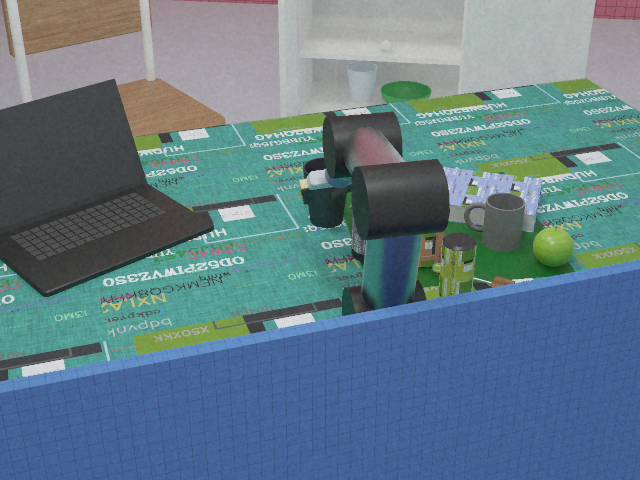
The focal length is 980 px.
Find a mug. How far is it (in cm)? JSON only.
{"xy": [500, 221], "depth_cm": 171.3}
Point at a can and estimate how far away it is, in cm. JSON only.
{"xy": [457, 264], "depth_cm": 150.3}
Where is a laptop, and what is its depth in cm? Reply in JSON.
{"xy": [80, 192], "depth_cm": 186.6}
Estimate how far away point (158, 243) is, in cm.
174.3
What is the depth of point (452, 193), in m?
1.86
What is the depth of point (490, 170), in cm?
202.7
